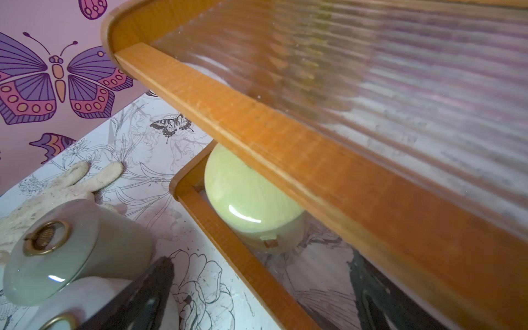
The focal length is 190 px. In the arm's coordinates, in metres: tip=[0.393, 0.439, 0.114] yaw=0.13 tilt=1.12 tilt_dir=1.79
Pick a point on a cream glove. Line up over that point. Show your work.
Cream glove: pixel (63, 190)
Where the gripper would land: (276, 285)
Gap right in the image: about -0.303 m
Gap up in the image: about 0.109 m
Image right, in the arm's axes = (cos(yaw), sin(yaw)) = (cos(0.13), sin(0.13)) = (0.992, 0.130)
Image up, in the arm's axes = (-sin(yaw), cos(yaw)) = (-0.130, 0.992)
Move = gap right * image right + gap up * image up = -0.303 * (0.992, 0.130) + 0.109 * (-0.130, 0.992) = (-0.315, 0.069) m
Target = tip + move = (0.393, 0.439) + (-0.315, 0.069) = (0.078, 0.508) m
Distance to move = sqrt((-0.315)^2 + 0.069^2) = 0.322 m
Lined up already (within 0.02 m)? 0.322 >= 0.02, so no
